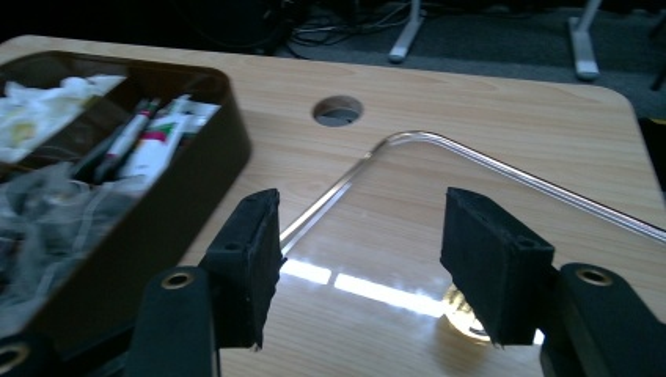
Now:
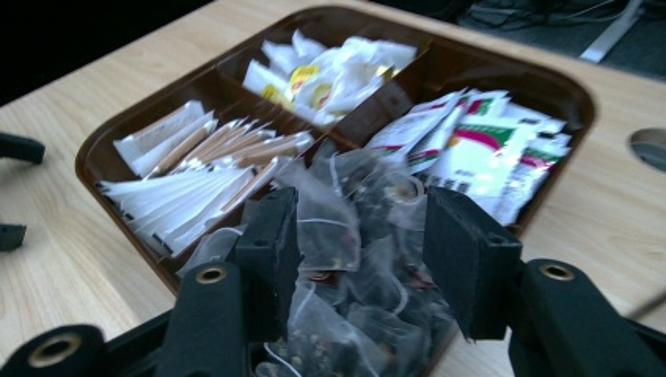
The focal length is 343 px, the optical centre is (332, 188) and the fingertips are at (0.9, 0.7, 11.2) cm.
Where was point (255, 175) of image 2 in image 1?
out of view
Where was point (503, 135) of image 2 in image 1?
[168, 129]
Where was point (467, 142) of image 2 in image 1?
[148, 141]
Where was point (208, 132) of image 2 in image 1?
out of view
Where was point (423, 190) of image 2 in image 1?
[88, 189]
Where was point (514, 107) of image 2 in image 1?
[189, 104]
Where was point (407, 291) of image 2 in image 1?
[50, 269]
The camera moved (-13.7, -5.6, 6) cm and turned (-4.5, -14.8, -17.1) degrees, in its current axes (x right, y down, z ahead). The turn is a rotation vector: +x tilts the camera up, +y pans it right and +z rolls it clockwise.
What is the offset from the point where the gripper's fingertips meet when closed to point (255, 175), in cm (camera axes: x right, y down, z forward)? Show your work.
Match in image 1: out of view, so can't triangulate
Estimated depth ≈ 20.8 cm
Right of the camera = (x − centre x) × depth / focal length = (255 − 332) × 20.8 / 343 = -4.7 cm
Down from the camera = (y − centre y) × depth / focal length = (175 − 188) × 20.8 / 343 = -0.8 cm
Offset = (right, down, depth) − fingertips = (-4.7, -0.8, 20.8) − (0.9, 0.7, 11.2) = (-5.6, -1.5, 9.6) cm
Between the fingers? no
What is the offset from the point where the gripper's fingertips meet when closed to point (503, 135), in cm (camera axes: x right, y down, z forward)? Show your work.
Match in image 1: (168, 129)
Lens distortion: small
With the camera's turn undone = (168, 129) rotated by (4.5, 14.8, 17.1) degrees = (290, 76)
Disparity in x = 290 − 503 = -213 px
Pixels from centre = 290 − 332 = -42 px
Depth = (focal length × move right − pixels from centre × move ahead) / disparity = (343 × (-13.7) − (-42) × 6) / (-213) = (-4699.1 − (-252)) / (-213) = -4447.1 / (-213) = 20.9 cm
Right of the camera = (x − centre x) × depth / focal length = (503 − 332) × 20.9 / 343 = 10.4 cm
Down from the camera = (y − centre y) × depth / focal length = (135 − 188) × 20.9 / 343 = -3.2 cm
Offset = (right, down, depth) − fingertips = (10.4, -3.2, 20.9) − (0.9, 0.7, 11.2) = (9.5, -3.9, 9.7) cm
Between the fingers? no
